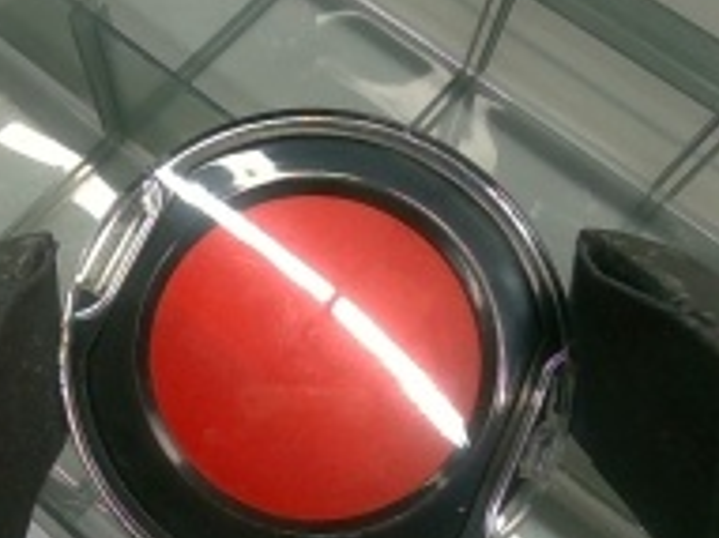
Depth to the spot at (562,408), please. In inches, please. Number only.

3.5

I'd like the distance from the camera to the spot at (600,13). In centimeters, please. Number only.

16.0

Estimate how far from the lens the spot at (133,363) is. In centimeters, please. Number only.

8.6

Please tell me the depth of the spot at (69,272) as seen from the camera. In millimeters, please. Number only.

159

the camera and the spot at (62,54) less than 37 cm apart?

Yes

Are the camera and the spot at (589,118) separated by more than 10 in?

No

